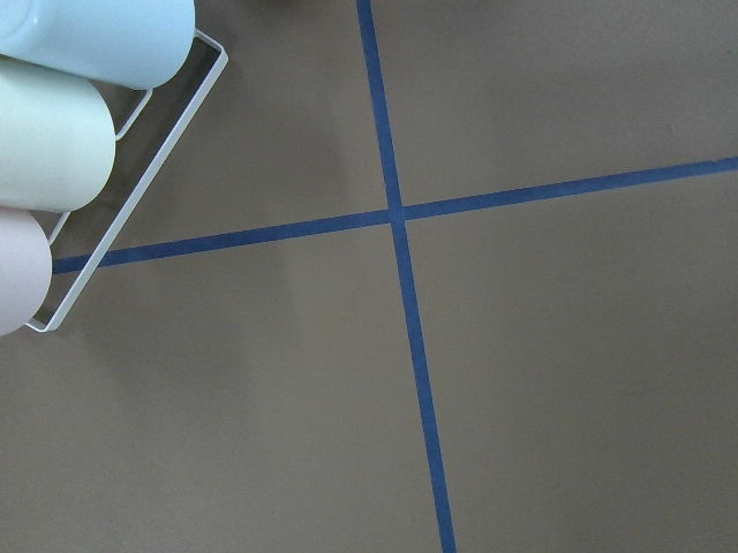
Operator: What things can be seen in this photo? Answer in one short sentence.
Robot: Three pale rounded cup-like items and a white wire rack are on a flat surface marked with blue lines.
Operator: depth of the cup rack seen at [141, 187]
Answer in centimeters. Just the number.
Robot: 36.8
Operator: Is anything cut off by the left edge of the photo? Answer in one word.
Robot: Yes
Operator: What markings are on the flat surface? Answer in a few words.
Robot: Two blue lines forming a cross
